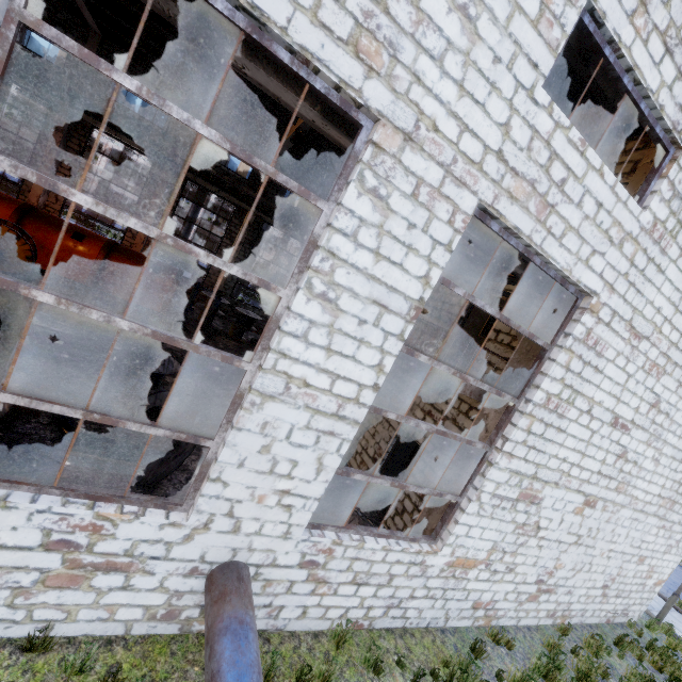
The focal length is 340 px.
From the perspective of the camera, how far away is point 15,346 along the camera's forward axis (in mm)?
6062

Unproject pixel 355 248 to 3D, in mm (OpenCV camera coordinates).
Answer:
(164, -1052, 3893)

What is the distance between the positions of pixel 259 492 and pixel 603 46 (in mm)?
7213

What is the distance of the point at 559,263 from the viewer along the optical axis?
5070 mm

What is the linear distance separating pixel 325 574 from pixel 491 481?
325 centimetres

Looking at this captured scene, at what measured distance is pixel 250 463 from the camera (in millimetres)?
4262

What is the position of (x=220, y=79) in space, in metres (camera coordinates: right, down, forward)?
(-5.45, -11.79, 15.37)

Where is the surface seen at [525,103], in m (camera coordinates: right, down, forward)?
(2.22, -2.84, 4.09)

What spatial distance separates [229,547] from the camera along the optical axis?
454cm

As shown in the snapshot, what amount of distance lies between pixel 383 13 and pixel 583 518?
9.81m

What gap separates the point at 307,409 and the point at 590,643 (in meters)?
10.3

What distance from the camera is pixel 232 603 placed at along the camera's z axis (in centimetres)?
409

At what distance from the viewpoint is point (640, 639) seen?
33.4ft

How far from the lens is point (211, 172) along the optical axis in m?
18.0

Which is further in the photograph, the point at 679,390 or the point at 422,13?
the point at 679,390

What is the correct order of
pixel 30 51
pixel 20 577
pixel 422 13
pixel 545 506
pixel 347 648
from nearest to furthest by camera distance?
pixel 422 13
pixel 20 577
pixel 347 648
pixel 545 506
pixel 30 51

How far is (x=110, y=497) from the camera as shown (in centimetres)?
392

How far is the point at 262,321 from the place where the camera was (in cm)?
2234

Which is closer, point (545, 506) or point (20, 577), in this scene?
point (20, 577)

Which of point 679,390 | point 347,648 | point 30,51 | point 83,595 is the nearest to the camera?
point 83,595

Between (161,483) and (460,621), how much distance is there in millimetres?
6796

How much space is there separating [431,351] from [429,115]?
21.7ft

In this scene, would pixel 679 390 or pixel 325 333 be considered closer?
pixel 325 333
